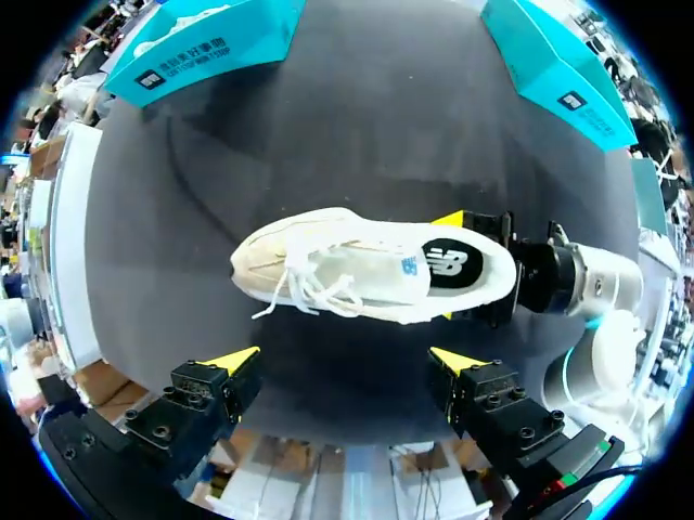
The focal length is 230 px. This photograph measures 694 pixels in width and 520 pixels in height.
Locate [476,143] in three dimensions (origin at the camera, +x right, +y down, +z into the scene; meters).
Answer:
(0.188, -0.175, 0.256)

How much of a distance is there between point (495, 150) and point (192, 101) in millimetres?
508

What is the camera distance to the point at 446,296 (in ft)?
0.73

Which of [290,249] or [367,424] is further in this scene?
[367,424]

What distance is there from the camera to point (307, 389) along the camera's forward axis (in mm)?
301

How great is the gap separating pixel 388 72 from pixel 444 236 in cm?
27.2

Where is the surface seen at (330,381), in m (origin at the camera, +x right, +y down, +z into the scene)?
(-0.022, 0.167, 0.298)

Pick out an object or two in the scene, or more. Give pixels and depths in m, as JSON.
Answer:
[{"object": "sneaker", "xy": [358, 265], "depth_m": 0.195}]

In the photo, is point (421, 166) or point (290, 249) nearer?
point (290, 249)

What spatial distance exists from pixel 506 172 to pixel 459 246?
16.9 centimetres

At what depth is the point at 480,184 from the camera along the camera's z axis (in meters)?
0.26

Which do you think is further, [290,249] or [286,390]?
[286,390]

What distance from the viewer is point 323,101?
0.26 m

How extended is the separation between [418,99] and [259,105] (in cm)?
23.0

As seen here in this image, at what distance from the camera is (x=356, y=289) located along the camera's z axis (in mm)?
199

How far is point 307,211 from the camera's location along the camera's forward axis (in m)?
0.28

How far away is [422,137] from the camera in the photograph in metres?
0.26

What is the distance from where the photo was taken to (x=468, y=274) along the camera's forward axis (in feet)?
0.76
